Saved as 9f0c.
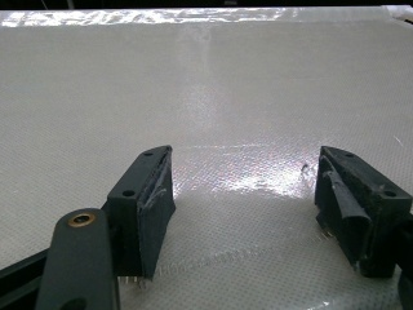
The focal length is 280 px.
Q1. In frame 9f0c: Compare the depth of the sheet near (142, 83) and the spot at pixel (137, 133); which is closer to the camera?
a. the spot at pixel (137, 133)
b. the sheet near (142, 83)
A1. a

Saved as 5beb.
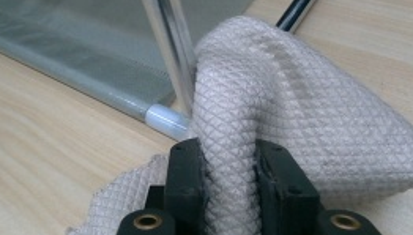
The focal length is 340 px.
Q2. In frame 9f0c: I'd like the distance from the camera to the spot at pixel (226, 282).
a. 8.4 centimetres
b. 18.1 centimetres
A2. a

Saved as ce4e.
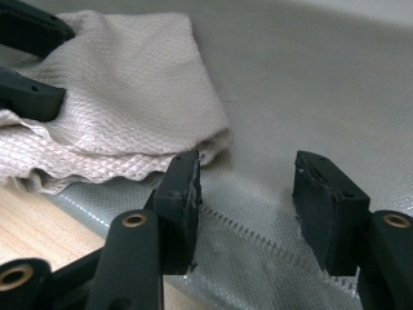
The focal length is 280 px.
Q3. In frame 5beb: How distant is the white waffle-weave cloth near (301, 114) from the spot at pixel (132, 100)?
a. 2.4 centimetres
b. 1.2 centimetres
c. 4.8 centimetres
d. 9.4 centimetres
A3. d

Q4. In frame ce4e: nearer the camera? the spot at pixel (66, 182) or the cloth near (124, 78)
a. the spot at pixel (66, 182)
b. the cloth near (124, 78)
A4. a

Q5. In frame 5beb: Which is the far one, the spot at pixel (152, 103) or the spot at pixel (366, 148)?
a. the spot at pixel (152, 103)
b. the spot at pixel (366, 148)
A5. a

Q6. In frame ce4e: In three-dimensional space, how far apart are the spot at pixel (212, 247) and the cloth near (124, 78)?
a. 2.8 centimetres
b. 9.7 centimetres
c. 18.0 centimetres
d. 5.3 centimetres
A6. b

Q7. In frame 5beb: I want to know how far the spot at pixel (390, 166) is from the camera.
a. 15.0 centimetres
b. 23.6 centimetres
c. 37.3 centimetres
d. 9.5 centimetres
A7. d

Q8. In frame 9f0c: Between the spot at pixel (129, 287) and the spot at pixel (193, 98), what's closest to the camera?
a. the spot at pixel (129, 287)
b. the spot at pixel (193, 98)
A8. a

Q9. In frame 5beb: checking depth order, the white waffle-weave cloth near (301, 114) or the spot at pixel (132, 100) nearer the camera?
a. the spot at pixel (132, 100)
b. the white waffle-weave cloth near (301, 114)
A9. b

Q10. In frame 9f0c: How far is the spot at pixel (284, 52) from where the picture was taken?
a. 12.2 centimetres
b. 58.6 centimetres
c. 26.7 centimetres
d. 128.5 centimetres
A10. c

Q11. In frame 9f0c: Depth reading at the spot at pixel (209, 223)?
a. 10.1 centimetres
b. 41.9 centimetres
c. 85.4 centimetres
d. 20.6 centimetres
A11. a

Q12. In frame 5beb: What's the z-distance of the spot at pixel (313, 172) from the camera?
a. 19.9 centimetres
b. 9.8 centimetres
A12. b

